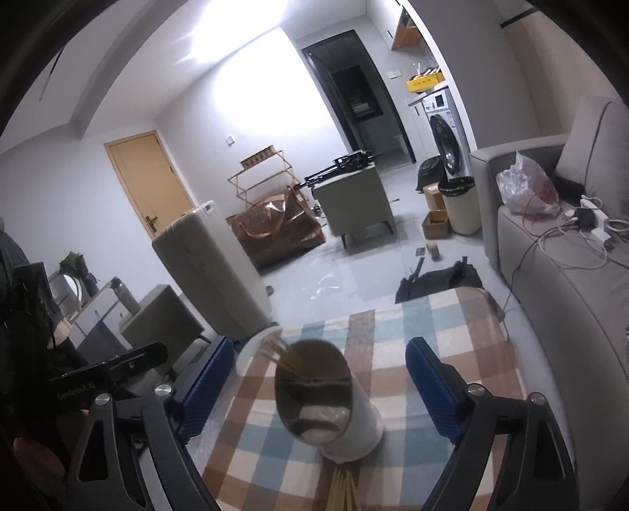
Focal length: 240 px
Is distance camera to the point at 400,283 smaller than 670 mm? no
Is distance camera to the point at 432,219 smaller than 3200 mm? yes
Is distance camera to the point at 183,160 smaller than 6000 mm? yes
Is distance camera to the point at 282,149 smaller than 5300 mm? yes
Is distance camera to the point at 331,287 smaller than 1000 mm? no
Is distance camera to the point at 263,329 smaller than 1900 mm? yes
